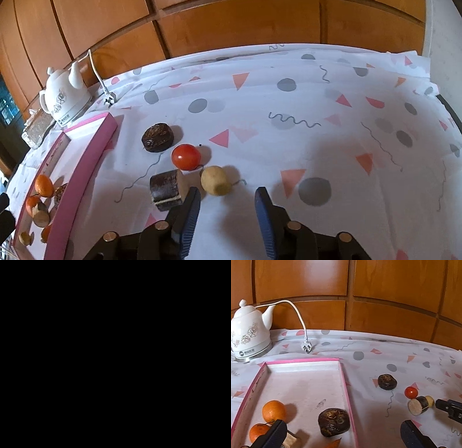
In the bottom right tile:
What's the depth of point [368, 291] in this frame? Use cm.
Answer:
45.2 centimeters, roughly.
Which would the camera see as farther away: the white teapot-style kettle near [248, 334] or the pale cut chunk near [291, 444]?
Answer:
Looks like the white teapot-style kettle.
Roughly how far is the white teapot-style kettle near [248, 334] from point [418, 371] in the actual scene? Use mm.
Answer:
517 millimeters
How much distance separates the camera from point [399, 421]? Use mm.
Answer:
206 millimeters or so.
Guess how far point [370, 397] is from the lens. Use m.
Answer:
The camera is 0.257 meters from point [370, 397].
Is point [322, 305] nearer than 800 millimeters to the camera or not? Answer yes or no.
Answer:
yes
